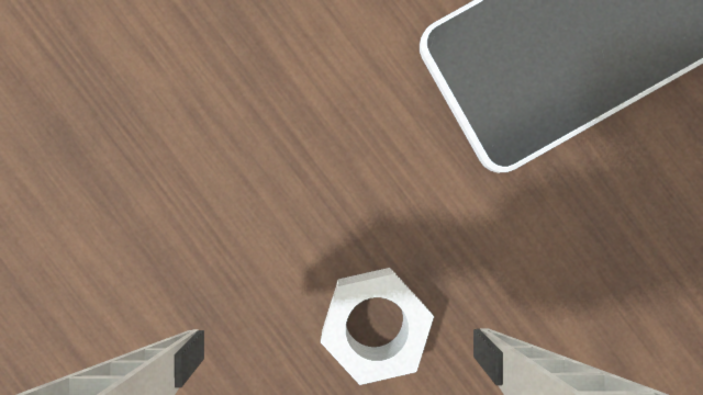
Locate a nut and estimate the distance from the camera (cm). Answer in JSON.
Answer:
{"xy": [389, 353], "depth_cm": 21.5}

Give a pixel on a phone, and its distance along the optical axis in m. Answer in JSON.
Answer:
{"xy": [554, 66], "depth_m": 0.223}

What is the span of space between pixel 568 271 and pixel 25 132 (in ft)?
0.77

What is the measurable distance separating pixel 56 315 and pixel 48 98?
0.09 m

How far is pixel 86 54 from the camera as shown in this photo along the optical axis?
22.9 centimetres

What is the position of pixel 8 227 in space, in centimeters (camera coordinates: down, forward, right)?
(1.3, 22.7, -14.3)

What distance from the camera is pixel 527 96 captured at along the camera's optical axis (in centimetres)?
22.3

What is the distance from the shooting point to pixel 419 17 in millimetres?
231

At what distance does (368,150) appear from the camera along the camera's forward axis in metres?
0.23

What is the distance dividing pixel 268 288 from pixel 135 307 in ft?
0.18

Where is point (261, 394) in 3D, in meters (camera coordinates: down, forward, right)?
(0.083, 0.228, -0.037)

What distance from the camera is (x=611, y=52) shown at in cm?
22.4

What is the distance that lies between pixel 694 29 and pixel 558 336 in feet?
0.46

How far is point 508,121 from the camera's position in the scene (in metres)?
0.22

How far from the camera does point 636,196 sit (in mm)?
232

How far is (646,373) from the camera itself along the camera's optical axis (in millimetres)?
231
